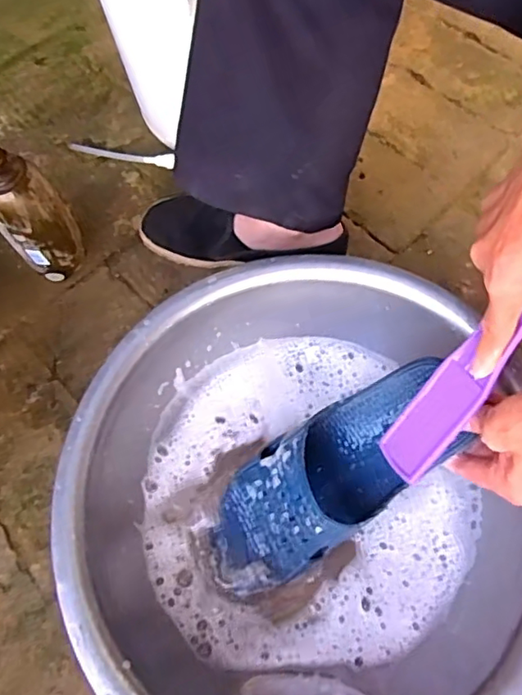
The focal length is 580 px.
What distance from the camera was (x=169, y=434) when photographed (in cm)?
56.4

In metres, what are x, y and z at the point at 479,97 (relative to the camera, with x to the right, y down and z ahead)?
(0.296, -0.338, 0.735)

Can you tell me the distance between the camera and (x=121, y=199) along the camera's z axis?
2.279ft

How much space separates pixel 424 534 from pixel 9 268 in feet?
1.683

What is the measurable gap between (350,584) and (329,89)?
1.326ft

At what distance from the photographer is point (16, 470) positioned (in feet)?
1.894

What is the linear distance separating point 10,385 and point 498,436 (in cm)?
46.7

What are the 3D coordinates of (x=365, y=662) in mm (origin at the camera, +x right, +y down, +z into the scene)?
(83, 245, 484)

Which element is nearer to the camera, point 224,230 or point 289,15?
point 289,15

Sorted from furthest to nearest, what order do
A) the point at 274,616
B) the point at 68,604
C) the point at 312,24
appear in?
the point at 274,616 > the point at 68,604 > the point at 312,24

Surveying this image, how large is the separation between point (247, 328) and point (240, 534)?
18.5cm

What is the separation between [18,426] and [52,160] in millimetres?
333

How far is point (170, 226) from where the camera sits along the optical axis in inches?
25.26

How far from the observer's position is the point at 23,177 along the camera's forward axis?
518 mm

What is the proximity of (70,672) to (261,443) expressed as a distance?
0.770ft

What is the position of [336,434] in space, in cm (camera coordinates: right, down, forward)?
(6.6, 7.3, 51.1)

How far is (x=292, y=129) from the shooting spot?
46.6 centimetres

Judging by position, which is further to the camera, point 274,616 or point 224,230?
point 224,230

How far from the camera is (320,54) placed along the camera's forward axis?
394mm

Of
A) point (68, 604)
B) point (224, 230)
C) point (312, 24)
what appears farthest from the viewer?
point (224, 230)

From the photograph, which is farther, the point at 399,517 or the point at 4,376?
the point at 4,376

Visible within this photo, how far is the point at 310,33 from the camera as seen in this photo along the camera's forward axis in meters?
0.382

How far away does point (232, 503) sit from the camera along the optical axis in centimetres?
53.3
